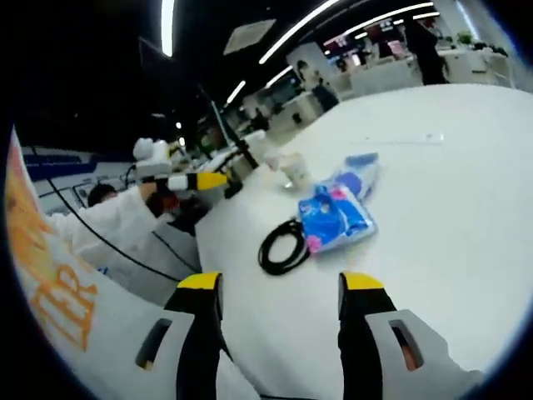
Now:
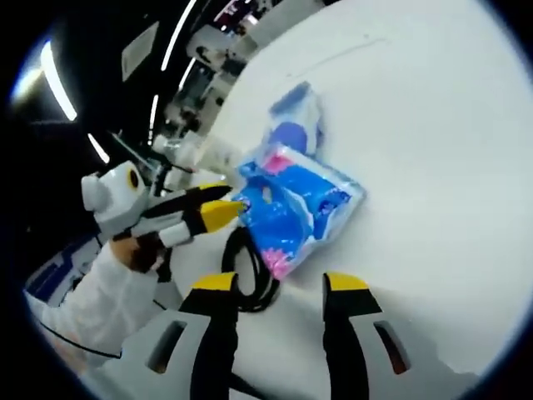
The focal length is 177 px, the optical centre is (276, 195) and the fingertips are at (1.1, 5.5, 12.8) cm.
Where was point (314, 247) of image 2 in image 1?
[341, 242]
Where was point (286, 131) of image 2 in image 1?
[350, 178]
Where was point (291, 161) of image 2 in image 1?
[346, 197]
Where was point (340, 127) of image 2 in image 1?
[382, 192]
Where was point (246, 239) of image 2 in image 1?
[295, 228]
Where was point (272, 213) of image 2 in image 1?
[323, 219]
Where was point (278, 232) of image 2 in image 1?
[322, 230]
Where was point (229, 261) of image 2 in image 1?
[272, 238]
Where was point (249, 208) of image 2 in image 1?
[308, 211]
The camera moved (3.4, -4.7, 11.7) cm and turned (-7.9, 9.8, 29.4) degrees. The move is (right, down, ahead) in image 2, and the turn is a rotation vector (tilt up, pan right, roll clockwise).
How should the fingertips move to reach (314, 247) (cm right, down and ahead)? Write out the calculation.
In image 1: (341, 242)
Lens distortion: small
With the camera's turn undone = (341, 242) rotated by (7.9, -9.8, -29.4) degrees = (316, 188)
Shift in y = 188 − 247 = -59 px
Pixels from centre = 188 − 195 = -7 px
Depth = (focal length × move down − pixels from centre × move ahead) ÷ shift = (177 × (-4.7) − (-7) × 11.7) ÷ (-59) = (-831.9 − (-81.9)) ÷ (-59) = -750 ÷ (-59) = 12.7 cm
Right of the camera ≈ 2.9 cm
Down from the camera ≈ 3.9 cm
From the fingertips = (right, down, depth) − fingertips = (2.9, 3.9, 12.7) − (1.1, 5.5, 12.8) = (1.8, -1.6, -0.1) cm
Would closing now pinch that exact spot? maybe
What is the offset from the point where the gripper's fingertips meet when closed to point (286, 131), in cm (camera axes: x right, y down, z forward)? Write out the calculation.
In image 1: (350, 178)
Lens distortion: too large to triangulate
Estimated depth ≈ 23.9 cm
Right of the camera ≈ 1.5 cm
Down from the camera ≈ -9.0 cm
From the fingertips = (right, down, depth) − fingertips = (1.5, -9.0, 23.9) − (1.1, 5.5, 12.8) = (0.4, -14.5, 11.1) cm
Would closing now pinch that exact spot? no
